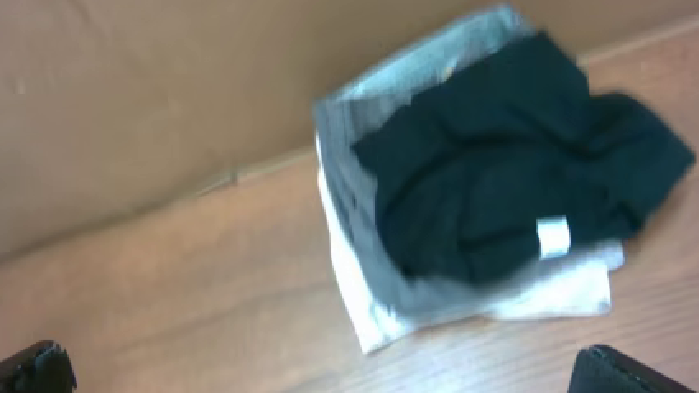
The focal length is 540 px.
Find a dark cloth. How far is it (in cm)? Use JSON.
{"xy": [507, 152], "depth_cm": 49.4}
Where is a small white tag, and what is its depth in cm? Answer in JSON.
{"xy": [553, 231], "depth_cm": 46.1}
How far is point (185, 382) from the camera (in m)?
0.577
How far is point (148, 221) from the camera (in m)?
0.692
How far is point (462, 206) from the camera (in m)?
0.475
